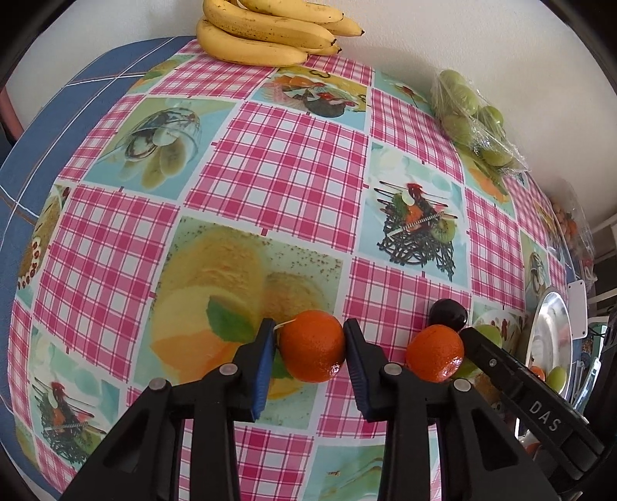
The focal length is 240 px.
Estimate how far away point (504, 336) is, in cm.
17.7
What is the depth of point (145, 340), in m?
0.116
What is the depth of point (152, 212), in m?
0.138
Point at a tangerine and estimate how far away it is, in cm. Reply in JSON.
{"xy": [311, 345], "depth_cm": 10.3}
